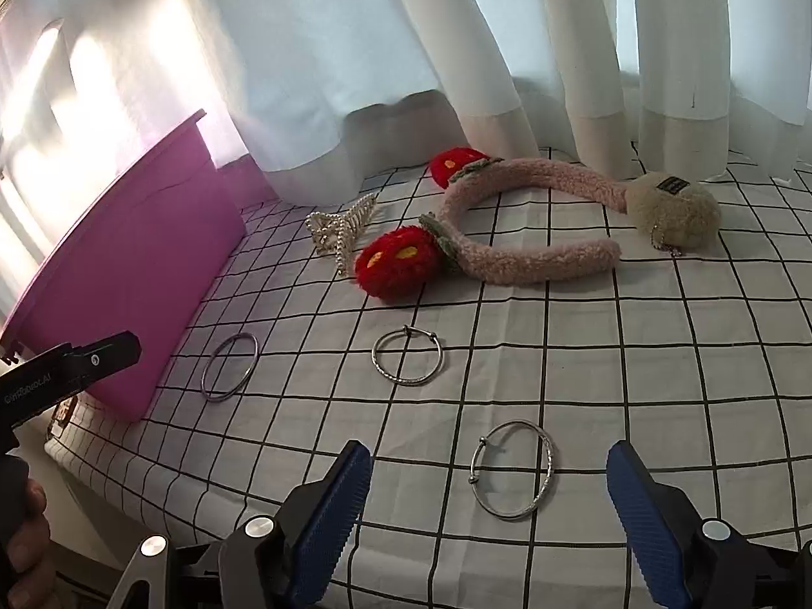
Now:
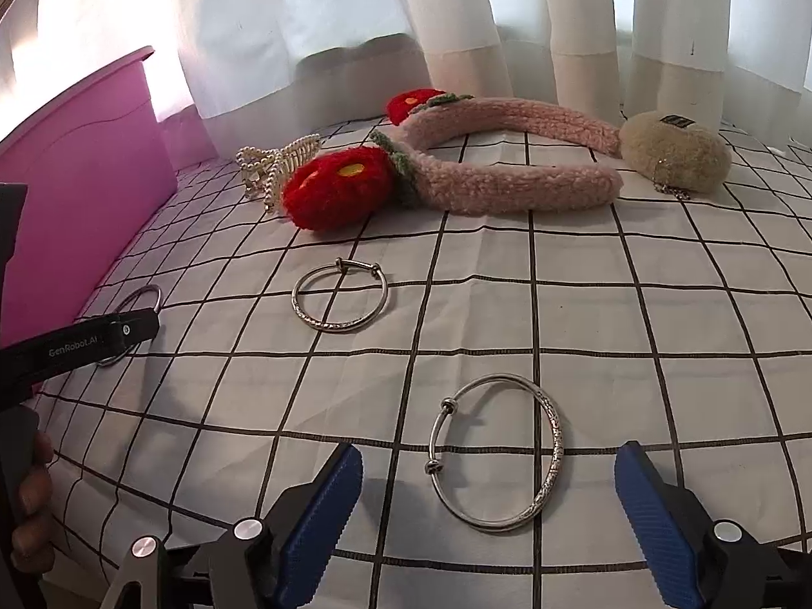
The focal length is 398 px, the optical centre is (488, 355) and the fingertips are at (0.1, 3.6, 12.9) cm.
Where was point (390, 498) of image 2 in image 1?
[447, 499]
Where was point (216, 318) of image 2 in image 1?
[312, 368]
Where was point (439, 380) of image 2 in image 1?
[478, 422]
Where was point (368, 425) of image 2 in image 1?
[433, 452]
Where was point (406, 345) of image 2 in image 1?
[456, 397]
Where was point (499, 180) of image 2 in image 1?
[521, 262]
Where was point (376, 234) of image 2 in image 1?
[431, 301]
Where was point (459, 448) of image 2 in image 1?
[490, 468]
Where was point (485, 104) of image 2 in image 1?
[513, 166]
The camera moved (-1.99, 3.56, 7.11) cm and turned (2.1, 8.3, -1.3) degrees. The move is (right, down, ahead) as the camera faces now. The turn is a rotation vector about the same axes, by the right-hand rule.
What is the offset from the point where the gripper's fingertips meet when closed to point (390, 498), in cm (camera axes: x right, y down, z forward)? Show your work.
In image 1: (447, 499)
Lens distortion: too large to triangulate
Depth by eye ≈ 11.5 cm
Right of the camera ≈ -3.0 cm
Down from the camera ≈ 4.4 cm
From the fingertips = (right, down, depth) - fingertips = (-3.0, 4.4, 11.5) - (0.1, 3.6, 12.9) = (-3.1, 0.8, -1.4) cm
Would the fingertips close on that exact spot? maybe
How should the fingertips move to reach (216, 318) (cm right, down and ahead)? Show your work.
In image 1: (312, 368)
Lens distortion: too large to triangulate
Depth by eye ≈ 17.6 cm
Right of the camera ≈ -14.5 cm
Down from the camera ≈ -2.0 cm
From the fingertips = (right, down, depth) - fingertips = (-14.5, -2.0, 17.6) - (0.1, 3.6, 12.9) = (-14.6, -5.6, 4.7) cm
Would the fingertips close on that exact spot? no
